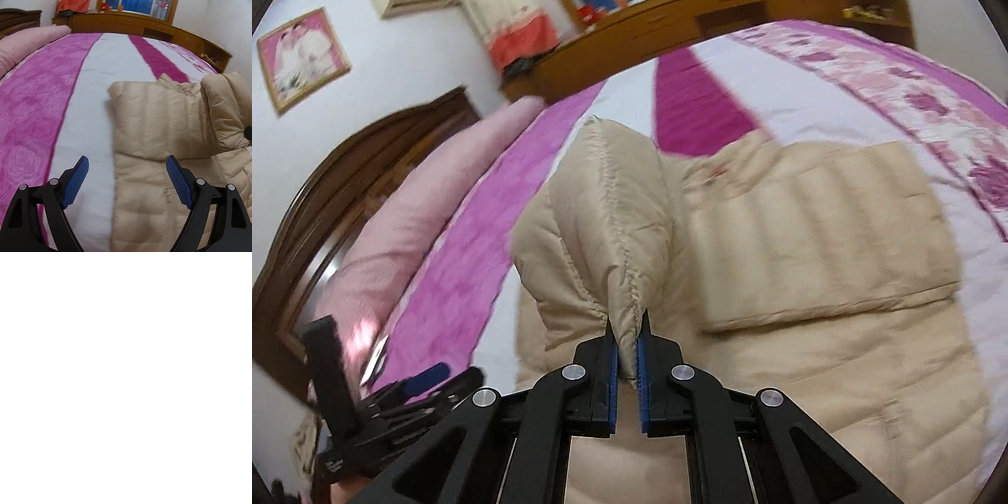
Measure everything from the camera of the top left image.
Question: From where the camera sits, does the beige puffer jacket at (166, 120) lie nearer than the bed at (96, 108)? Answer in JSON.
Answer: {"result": true}

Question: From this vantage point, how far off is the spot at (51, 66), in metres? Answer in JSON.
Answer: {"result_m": 0.397}

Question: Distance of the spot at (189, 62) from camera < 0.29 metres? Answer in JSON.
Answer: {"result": false}

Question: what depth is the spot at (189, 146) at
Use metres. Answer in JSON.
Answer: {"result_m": 0.184}

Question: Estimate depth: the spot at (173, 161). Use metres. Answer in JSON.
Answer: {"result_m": 0.100}

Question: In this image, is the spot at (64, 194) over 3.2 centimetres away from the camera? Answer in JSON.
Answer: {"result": true}

